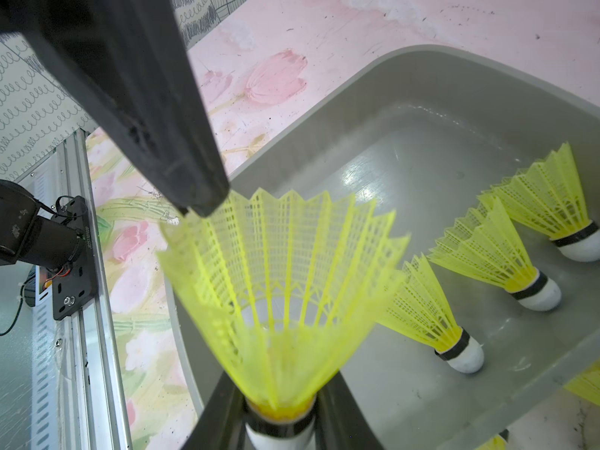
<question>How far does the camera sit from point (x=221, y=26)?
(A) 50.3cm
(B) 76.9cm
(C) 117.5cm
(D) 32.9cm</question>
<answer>(A) 50.3cm</answer>
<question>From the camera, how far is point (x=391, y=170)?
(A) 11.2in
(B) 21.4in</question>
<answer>(A) 11.2in</answer>
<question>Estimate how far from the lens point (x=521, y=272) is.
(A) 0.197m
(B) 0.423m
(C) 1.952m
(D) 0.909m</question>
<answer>(A) 0.197m</answer>
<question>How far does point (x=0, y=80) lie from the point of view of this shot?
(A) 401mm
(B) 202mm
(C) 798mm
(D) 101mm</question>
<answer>(A) 401mm</answer>
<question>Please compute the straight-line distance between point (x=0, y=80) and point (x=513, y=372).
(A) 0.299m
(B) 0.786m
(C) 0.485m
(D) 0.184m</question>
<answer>(B) 0.786m</answer>
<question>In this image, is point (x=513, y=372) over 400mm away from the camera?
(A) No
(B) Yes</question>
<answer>(A) No</answer>
